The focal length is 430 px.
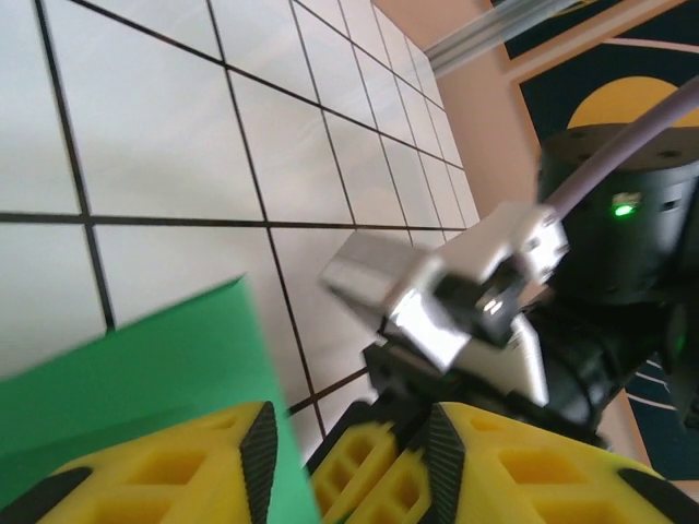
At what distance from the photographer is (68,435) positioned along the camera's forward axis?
0.085m

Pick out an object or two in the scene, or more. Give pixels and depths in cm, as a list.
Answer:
- paper (141, 372): 9.2 cm

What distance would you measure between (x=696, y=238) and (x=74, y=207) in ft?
0.760

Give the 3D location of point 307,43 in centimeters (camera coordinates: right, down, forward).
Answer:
(-3.3, -18.2, 35.3)

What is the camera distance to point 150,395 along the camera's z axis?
9.3 cm

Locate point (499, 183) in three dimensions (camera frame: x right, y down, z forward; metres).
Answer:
(0.255, -0.135, 0.722)

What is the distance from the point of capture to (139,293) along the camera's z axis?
0.553ft

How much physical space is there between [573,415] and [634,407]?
24.19 inches

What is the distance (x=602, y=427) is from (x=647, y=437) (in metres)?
0.058

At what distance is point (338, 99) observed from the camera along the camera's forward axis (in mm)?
370

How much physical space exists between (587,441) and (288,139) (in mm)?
238

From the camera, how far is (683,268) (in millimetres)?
169

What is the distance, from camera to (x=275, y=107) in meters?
0.287

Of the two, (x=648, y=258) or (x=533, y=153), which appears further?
(x=533, y=153)

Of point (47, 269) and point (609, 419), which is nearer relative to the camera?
point (47, 269)

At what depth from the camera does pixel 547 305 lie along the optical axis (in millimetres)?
198

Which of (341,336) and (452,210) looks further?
(452,210)

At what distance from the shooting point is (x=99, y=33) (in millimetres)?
188
